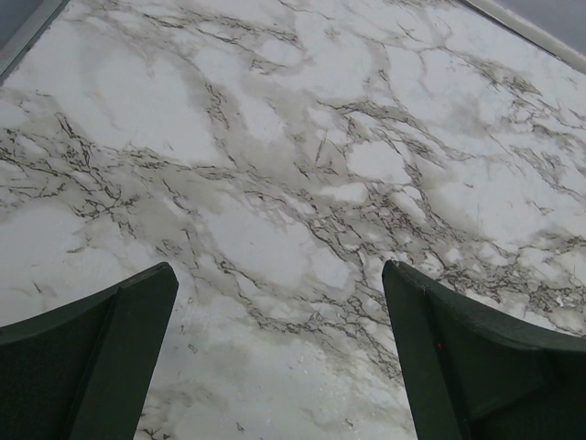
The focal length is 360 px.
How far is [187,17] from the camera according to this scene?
0.288 meters

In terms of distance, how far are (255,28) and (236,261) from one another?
203mm

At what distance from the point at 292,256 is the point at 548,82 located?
38.1 centimetres

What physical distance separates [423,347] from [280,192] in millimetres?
176

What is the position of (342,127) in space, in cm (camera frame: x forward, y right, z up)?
(30.0, 3.9, 8.1)

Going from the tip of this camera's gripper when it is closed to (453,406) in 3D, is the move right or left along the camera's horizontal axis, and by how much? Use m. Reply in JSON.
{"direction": "right", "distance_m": 0.046}

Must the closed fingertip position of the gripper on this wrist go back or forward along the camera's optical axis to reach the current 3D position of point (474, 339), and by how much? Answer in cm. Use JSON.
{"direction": "back", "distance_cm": 7.3}

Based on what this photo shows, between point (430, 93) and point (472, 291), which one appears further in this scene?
point (430, 93)

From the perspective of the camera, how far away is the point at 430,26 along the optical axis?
37.7 cm

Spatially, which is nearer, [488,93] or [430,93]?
[430,93]

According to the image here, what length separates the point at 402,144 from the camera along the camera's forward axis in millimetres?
314

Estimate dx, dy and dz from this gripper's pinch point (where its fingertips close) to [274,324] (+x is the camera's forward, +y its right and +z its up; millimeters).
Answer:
(84, -7, -46)

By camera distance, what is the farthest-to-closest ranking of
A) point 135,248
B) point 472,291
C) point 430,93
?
point 430,93
point 472,291
point 135,248

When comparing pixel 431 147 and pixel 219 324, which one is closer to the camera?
pixel 219 324

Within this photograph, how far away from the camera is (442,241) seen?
0.294m

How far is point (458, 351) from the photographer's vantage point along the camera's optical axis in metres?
0.084

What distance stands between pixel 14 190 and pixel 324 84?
238 millimetres

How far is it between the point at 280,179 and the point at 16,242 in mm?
169

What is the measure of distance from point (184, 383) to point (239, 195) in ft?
0.409

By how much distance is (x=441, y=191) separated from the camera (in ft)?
1.018

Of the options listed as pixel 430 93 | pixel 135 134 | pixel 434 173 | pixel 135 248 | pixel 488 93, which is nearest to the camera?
pixel 135 248

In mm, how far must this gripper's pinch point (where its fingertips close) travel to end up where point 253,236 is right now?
102

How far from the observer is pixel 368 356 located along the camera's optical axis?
246 mm

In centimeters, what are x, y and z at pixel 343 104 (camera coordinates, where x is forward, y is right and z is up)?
(30.8, 4.1, 10.4)

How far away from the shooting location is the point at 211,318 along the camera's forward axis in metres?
0.223

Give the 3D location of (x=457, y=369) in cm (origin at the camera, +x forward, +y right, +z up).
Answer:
(8.5, 3.8, -3.4)

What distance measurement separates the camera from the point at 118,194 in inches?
9.05
